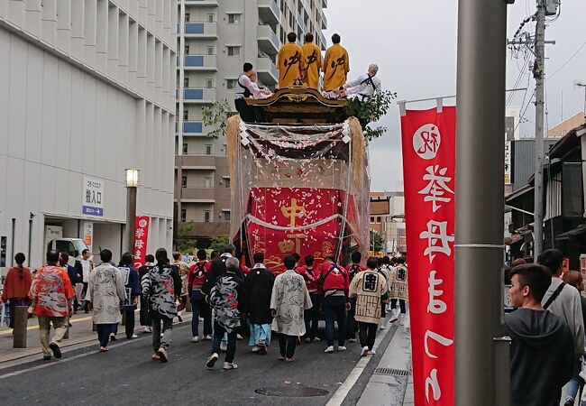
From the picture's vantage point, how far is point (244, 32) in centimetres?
6919

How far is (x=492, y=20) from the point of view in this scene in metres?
3.76

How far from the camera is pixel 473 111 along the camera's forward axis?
3.73m

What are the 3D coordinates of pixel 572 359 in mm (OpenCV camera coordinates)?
(1671, 934, 5184)

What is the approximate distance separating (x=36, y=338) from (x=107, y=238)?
2248cm

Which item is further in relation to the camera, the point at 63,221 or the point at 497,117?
the point at 63,221

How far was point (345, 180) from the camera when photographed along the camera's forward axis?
55.0 feet

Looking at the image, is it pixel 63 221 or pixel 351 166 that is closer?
pixel 351 166

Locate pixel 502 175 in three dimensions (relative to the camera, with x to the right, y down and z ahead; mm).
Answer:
(898, -118, 3719)

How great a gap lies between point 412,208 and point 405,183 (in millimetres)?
186

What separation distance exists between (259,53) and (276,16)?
356 cm

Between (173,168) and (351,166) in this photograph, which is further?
(173,168)

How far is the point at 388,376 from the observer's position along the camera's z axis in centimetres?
1310

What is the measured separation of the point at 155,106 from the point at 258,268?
2979 cm

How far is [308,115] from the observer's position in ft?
58.7

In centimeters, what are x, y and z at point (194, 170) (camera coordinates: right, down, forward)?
(-786, -255, 6919)

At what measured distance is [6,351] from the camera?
1502cm

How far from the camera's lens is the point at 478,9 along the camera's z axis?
12.4 feet

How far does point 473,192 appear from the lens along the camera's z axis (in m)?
3.67

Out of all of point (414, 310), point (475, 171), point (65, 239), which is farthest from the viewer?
point (65, 239)

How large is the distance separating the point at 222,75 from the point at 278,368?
193ft

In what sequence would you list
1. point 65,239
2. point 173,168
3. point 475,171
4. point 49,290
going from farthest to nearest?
point 173,168 > point 65,239 > point 49,290 > point 475,171

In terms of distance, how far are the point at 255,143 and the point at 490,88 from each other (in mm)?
13295
